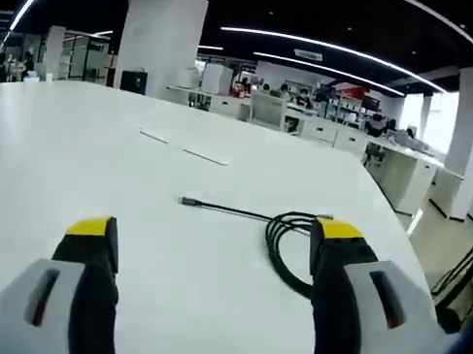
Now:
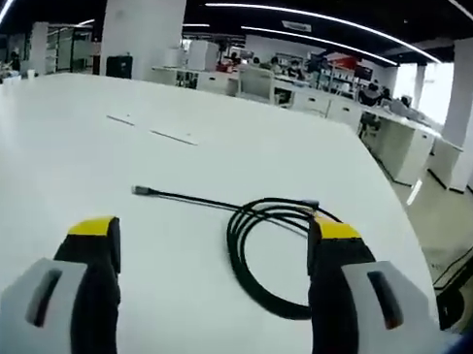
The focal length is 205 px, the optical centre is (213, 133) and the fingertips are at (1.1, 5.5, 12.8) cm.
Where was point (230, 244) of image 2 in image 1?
[269, 247]
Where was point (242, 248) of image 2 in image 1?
[278, 251]
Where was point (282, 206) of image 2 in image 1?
[304, 219]
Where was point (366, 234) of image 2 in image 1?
[369, 239]
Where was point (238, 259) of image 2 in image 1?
[277, 259]
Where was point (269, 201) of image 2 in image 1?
[294, 214]
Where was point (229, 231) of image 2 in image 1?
[267, 237]
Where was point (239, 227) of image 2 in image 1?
[273, 234]
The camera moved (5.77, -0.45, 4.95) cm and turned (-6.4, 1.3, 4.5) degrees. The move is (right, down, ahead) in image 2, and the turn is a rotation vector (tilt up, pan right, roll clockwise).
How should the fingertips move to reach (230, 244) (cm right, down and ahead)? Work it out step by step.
In image 1: (269, 247)
Lens distortion: too large to triangulate
Estimated depth ~ 18.8 cm
Right of the camera ~ 1.8 cm
Down from the camera ~ 11.5 cm
From the fingertips = (right, down, depth) - fingertips = (1.8, 11.5, 18.8) - (1.1, 5.5, 12.8) = (0.7, 6.0, 6.0) cm
Would the fingertips close on that exact spot? no
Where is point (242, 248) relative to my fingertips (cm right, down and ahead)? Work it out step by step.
In image 1: (278, 251)
Lens distortion: too large to triangulate
Estimated depth ~ 18.6 cm
Right of the camera ~ 3.1 cm
Down from the camera ~ 12.0 cm
From the fingertips = (right, down, depth) - fingertips = (3.1, 12.0, 18.6) - (1.1, 5.5, 12.8) = (2.0, 6.5, 5.8) cm
Would the fingertips close on that exact spot? no
